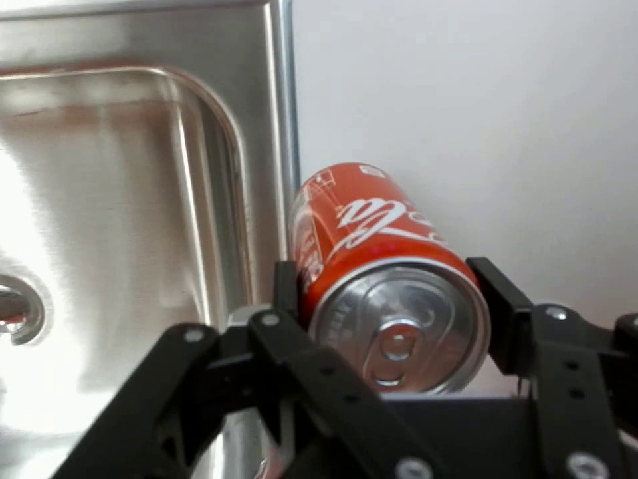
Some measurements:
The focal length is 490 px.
Pixel column 397, row 203: more than 40 cm from the lens or not? No.
Let me know the depth of pixel column 48, row 366. (in cm) 39.7
Is the can @ column 368, row 223 in excess of 30 cm from the lens? No.
